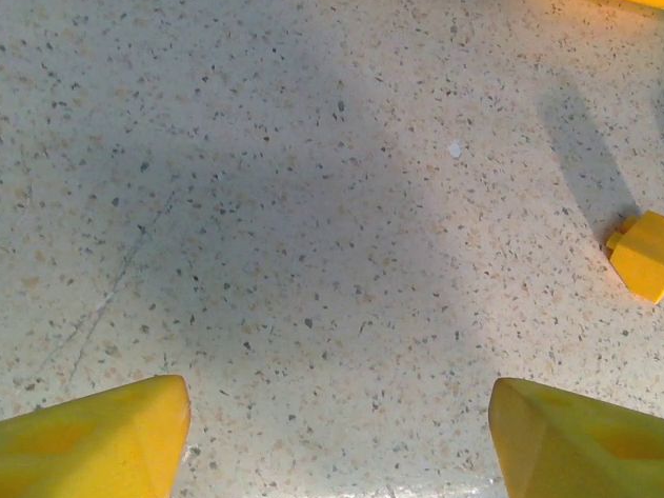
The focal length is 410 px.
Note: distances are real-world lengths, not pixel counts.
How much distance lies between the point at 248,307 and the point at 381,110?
117 millimetres

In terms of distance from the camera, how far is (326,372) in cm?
17.9

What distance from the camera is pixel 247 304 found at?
0.575 feet

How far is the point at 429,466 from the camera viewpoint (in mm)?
184

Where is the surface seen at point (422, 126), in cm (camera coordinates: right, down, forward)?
(4.7, -6.3, 21.1)

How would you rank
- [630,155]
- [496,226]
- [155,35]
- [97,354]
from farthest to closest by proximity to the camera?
1. [630,155]
2. [496,226]
3. [155,35]
4. [97,354]

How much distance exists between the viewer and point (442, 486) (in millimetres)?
184

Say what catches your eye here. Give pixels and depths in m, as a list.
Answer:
- table (310, 207): 0.189 m

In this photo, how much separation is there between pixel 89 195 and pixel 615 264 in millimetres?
264

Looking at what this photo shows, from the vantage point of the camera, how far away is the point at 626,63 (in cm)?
25.5

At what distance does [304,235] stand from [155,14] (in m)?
0.121

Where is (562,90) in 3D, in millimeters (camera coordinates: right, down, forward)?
(136, -94, 239)

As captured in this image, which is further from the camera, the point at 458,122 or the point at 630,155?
the point at 630,155

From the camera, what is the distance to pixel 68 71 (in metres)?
0.171

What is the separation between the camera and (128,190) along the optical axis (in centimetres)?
17.0

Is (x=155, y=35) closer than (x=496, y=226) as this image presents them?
Yes

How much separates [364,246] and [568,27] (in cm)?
19.4

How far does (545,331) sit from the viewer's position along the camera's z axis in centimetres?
21.0
